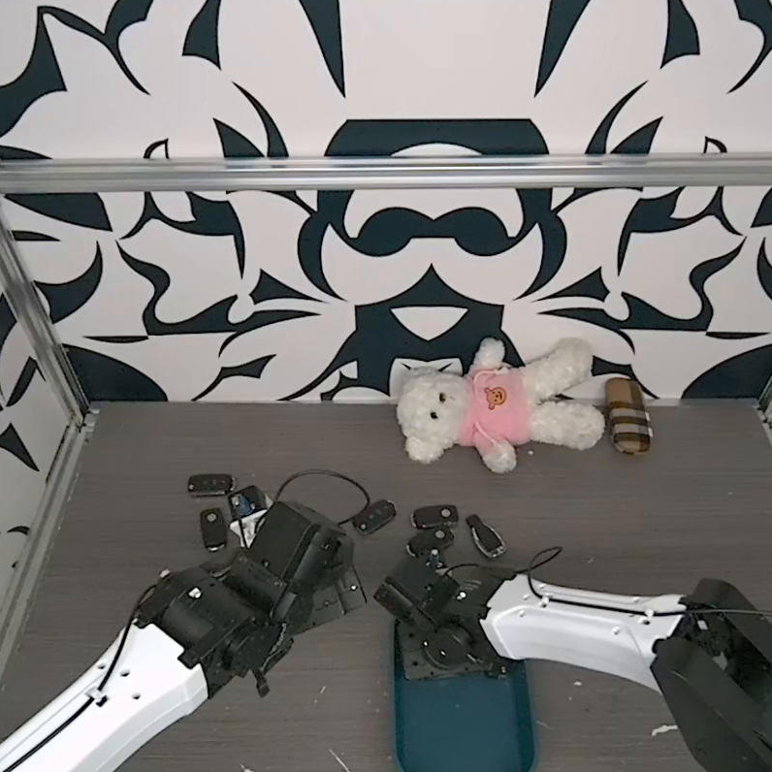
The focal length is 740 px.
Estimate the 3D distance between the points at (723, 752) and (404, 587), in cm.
32.4
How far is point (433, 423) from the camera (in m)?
1.111
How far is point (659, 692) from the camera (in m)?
0.510
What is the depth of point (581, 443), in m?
1.094
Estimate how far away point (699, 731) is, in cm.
50.8
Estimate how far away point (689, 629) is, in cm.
54.1
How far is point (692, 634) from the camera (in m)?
0.545
